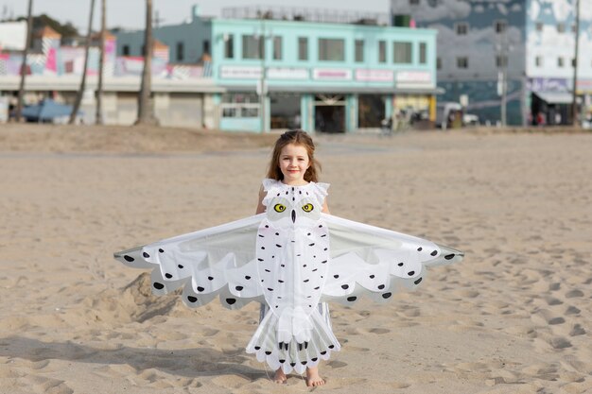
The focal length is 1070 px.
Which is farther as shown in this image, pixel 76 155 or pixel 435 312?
pixel 76 155

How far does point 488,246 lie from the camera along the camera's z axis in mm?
12219

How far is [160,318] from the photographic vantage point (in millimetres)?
8055

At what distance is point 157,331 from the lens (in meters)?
7.57

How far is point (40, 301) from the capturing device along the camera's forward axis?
888 centimetres

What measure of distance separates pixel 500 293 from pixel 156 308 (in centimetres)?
290

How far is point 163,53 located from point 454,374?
53.7 meters

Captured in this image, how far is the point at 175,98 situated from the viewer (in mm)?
57719

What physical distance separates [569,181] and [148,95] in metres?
22.9

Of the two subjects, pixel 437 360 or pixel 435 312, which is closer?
pixel 437 360

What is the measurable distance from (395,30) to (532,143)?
85.7 feet

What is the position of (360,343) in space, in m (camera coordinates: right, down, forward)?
(0.43, 0.98, 7.20)

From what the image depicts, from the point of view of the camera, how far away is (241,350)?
23.0 ft

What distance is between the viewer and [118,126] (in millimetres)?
38000

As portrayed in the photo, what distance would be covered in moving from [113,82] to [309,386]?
169ft

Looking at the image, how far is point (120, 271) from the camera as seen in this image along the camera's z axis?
10609 mm

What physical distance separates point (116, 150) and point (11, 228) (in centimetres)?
2030

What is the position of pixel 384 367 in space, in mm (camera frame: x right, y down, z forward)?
(537, 1033, 6512)

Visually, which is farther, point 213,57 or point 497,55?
point 497,55

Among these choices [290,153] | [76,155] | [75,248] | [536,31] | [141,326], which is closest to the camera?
[290,153]

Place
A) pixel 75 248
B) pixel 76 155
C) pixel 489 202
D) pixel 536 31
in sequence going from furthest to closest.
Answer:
pixel 536 31 > pixel 76 155 > pixel 489 202 > pixel 75 248

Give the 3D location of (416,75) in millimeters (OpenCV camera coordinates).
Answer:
(7591, -7680, 67562)

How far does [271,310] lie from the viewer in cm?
593
